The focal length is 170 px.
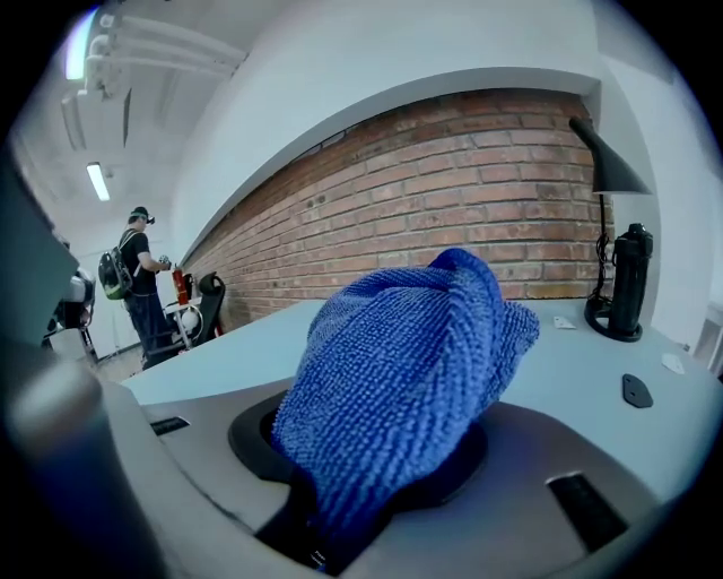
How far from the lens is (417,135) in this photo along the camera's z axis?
1.418ft

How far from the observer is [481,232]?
1.407ft

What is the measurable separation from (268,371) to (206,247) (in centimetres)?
223.3

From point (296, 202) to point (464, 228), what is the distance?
725 mm

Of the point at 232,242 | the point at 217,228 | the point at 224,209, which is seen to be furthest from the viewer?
the point at 217,228

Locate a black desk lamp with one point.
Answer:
[611, 182]

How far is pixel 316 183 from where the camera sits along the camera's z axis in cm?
66.2

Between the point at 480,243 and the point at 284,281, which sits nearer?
the point at 480,243

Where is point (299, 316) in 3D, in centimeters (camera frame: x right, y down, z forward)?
(-22.6, 10.1, 59.9)

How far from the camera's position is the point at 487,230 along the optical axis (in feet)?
1.374

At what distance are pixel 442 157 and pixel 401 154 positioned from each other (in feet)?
0.443

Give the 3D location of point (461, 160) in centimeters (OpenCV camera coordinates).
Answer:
(30.1, -38.7, 39.8)

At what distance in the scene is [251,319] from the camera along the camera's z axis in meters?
1.264

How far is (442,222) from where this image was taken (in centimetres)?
47.7

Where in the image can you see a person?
(140, 277)

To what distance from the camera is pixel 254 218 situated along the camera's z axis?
3.097 feet

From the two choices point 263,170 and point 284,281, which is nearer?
point 263,170

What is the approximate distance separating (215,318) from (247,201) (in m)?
0.844

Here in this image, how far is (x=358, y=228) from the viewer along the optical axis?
0.620m

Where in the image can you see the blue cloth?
(407, 362)
